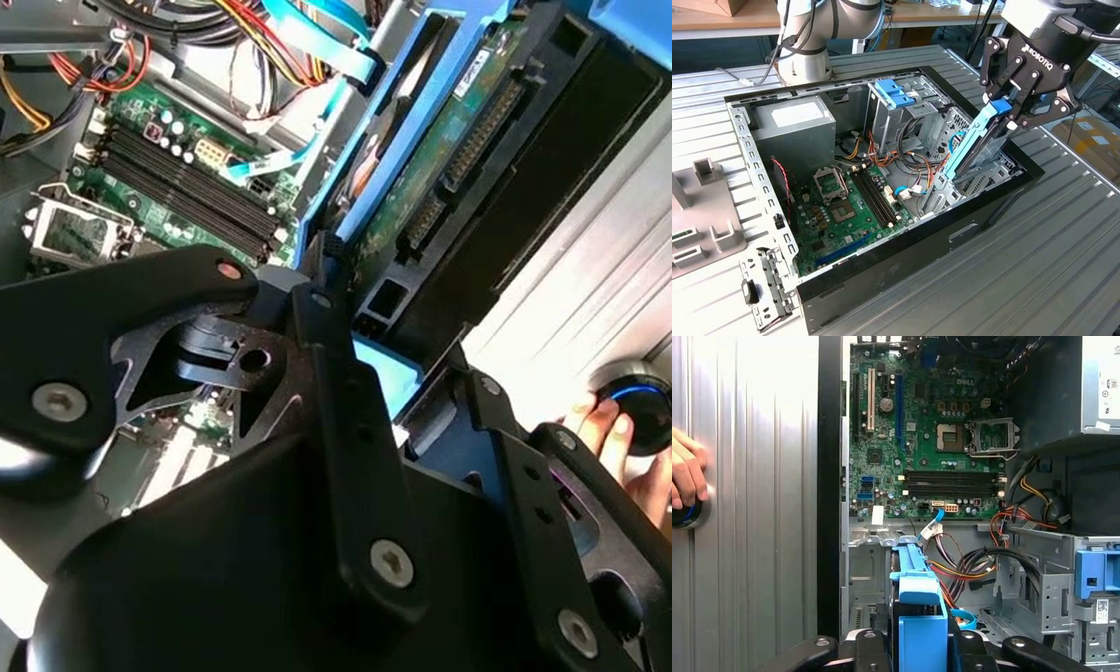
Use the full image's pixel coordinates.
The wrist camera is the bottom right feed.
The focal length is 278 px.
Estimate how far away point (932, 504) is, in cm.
40.3
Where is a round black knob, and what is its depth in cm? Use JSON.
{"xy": [688, 517], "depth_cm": 36.7}
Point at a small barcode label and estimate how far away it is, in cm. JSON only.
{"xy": [1100, 608], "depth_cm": 27.9}
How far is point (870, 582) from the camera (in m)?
0.42
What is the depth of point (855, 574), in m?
0.41
